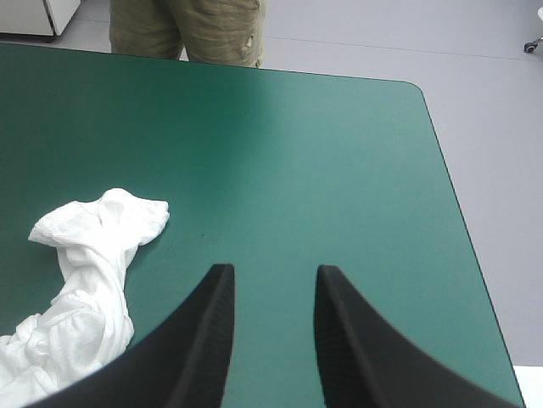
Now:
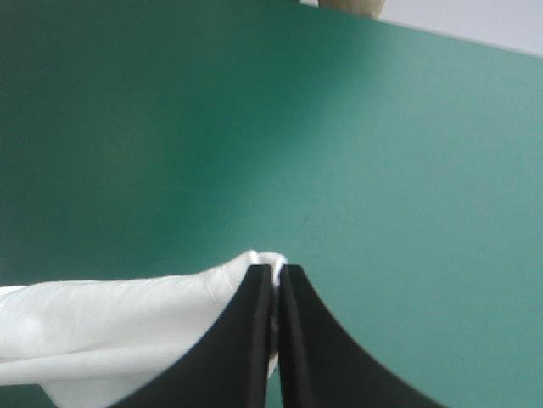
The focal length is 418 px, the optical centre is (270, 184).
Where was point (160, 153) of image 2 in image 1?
[17, 214]
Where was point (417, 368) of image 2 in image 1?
[295, 354]
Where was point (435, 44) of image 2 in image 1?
[274, 90]
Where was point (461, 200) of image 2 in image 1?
[313, 204]
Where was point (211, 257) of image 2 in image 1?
hidden
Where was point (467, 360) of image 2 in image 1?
hidden
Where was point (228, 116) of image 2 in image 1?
[90, 171]
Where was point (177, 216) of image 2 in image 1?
[40, 270]
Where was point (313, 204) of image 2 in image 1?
[182, 232]
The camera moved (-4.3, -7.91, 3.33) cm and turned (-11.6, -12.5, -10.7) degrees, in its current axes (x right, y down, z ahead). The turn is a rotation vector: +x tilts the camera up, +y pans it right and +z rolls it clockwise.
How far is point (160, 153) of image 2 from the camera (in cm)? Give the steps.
Same point in image 1: (17, 214)
Lens distortion: small
Without the rotation = (17, 214) rotated by (11.6, 12.5, 10.7) degrees = (132, 95)
Shift in y = 95 - 153 = -58 px
Pixels from centre = 95 - 184 = -89 px
Depth = (focal length × move down - pixels from centre × move ahead) / shift = (418 × (-7.91) - (-89) × 3.33) / (-58) = (-3306.38 - (-296.37)) / (-58) = -3010.01 / (-58) = 51.9 cm
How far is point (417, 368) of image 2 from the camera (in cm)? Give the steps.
Same point in image 1: (295, 354)
Lens distortion: small
Without the rotation = (295, 354) rotated by (11.6, 12.5, 10.7) degrees = (361, 275)
Shift in y = 275 - 368 = -93 px
Pixels from centre = 275 - 184 = 91 px
Depth = (focal length × move down - pixels from centre × move ahead) / shift = (418 × (-7.91) - 91 × 3.33) / (-93) = (-3306.38 - 303.03) / (-93) = -3609.41 / (-93) = 38.8 cm
